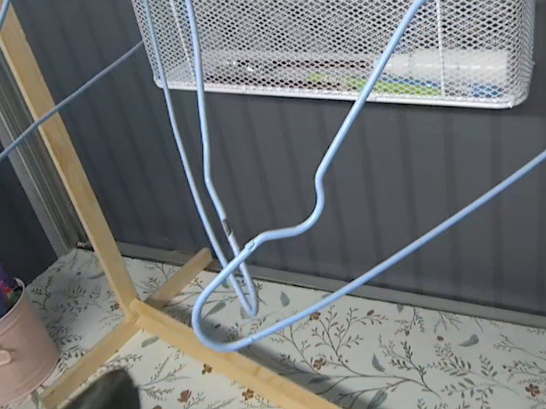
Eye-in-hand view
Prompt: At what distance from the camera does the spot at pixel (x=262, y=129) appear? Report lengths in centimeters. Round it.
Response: 72 cm

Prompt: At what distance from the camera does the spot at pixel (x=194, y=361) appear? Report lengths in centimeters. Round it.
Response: 75 cm

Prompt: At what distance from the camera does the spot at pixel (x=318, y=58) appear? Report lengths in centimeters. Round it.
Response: 47 cm

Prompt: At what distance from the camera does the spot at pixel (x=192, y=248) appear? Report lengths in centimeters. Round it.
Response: 95 cm

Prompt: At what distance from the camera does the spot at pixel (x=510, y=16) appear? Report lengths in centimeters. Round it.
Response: 37 cm

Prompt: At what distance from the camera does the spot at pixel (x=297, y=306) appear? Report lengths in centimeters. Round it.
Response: 77 cm

